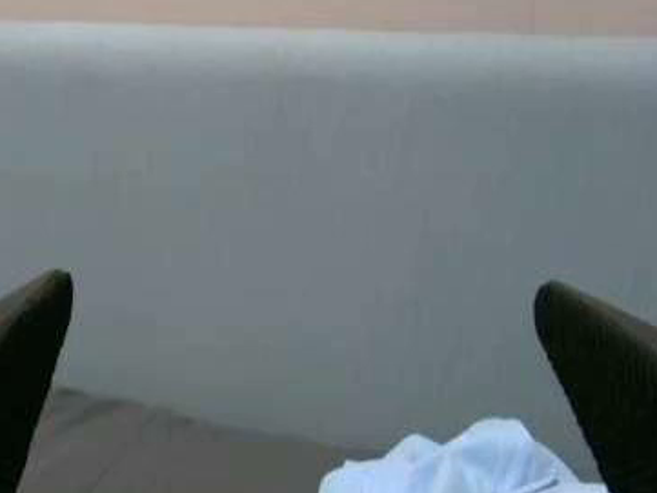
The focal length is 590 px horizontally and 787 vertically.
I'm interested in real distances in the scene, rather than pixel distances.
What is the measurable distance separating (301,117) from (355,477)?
32.4cm

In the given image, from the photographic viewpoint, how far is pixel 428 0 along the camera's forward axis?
781 millimetres

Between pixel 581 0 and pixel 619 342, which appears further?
pixel 581 0

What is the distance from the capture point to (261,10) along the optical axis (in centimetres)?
79.3

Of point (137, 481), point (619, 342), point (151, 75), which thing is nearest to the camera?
point (619, 342)

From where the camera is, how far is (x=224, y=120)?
693mm

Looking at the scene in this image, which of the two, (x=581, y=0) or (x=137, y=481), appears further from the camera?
(x=581, y=0)

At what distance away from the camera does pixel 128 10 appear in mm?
802

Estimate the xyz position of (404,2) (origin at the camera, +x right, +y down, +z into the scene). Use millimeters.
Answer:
(94, -230, 783)

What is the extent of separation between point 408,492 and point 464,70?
1.210ft

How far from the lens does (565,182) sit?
0.67 metres

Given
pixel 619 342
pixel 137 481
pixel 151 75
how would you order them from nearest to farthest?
1. pixel 619 342
2. pixel 137 481
3. pixel 151 75

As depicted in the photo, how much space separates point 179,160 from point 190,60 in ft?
0.29

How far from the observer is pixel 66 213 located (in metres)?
0.72

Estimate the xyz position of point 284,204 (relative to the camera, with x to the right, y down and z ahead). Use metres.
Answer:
(-0.053, -0.036, 0.698)

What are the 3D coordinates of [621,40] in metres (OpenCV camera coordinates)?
(0.315, -0.166, 0.698)

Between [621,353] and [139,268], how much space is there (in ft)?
2.22

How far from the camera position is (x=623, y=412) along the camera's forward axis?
10.7cm

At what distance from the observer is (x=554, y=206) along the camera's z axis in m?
0.68

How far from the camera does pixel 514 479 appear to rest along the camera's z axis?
0.43 metres

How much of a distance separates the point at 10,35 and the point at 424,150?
1.714 ft

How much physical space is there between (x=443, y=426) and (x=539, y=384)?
0.11 meters

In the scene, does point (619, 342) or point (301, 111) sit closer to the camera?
point (619, 342)
